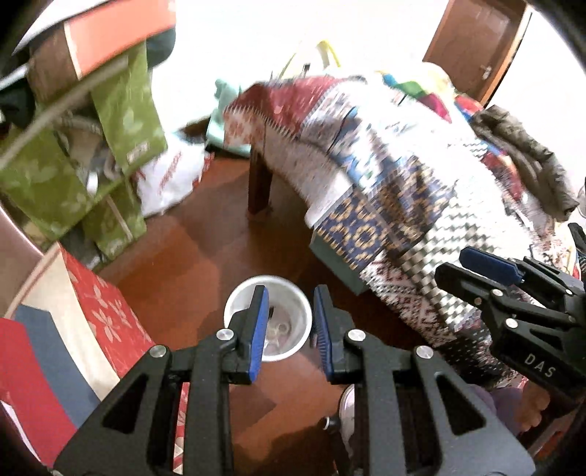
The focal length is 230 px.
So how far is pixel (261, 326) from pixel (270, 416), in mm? Approx. 609 millimeters.
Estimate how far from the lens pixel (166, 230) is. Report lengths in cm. Approx. 70.4 centimeters.
